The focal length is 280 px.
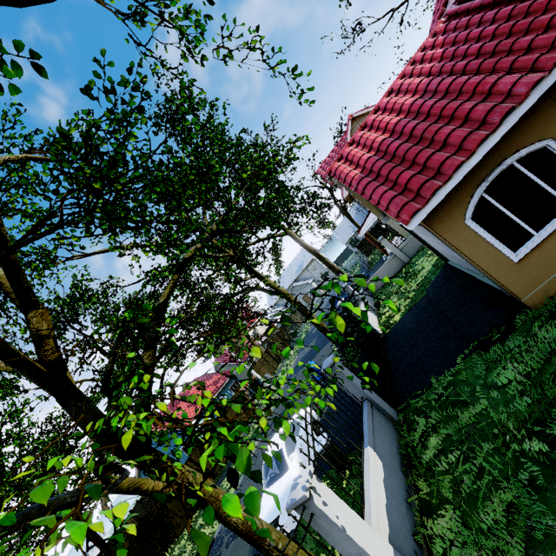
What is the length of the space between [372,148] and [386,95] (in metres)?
1.91

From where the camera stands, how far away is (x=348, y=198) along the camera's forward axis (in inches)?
968

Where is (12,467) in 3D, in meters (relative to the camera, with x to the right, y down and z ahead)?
(-11.67, 8.35, 12.23)

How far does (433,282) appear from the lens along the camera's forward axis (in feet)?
37.6

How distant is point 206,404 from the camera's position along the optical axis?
7.80 ft

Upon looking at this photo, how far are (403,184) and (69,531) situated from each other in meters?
7.04

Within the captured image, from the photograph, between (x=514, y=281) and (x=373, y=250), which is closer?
(x=514, y=281)

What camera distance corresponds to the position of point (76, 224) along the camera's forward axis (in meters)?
4.86

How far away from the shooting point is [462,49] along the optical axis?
255 inches

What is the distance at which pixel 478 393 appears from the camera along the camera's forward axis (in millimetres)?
5535

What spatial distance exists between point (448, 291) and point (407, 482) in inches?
252

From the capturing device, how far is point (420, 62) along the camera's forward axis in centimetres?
770

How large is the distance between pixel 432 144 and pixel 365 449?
21.9 ft

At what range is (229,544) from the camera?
35.6 feet

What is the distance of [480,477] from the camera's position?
4602mm

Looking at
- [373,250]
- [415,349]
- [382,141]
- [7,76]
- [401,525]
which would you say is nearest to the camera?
[7,76]

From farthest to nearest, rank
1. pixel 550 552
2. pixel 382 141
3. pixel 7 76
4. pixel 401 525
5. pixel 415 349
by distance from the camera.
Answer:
pixel 415 349 → pixel 382 141 → pixel 401 525 → pixel 550 552 → pixel 7 76

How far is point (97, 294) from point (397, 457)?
16968mm

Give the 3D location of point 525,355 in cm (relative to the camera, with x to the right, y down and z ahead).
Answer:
(456, 144, 513)

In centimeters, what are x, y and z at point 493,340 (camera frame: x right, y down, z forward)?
(492, 142, 634)

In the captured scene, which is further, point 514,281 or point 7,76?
point 514,281

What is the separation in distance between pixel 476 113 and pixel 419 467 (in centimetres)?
703

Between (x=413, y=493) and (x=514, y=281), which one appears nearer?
(x=413, y=493)
